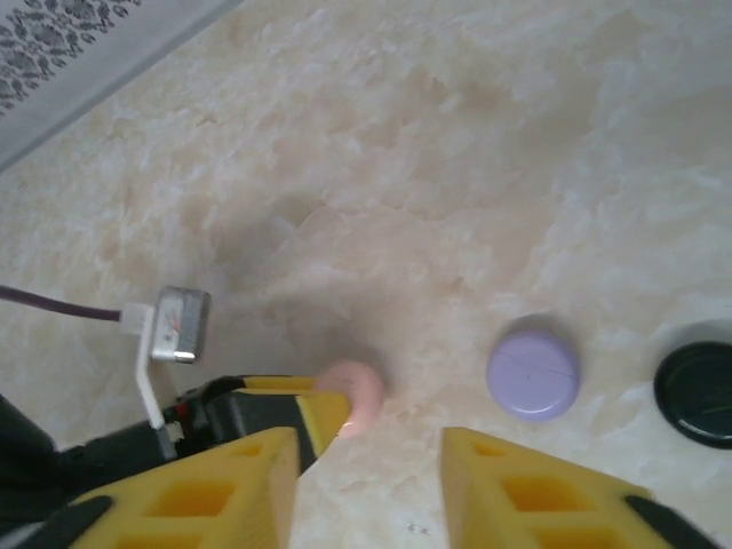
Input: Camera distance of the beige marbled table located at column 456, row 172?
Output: approx. 306 mm
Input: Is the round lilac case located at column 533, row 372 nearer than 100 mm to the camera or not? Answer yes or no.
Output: no
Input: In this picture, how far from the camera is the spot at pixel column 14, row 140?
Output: approx. 650 mm
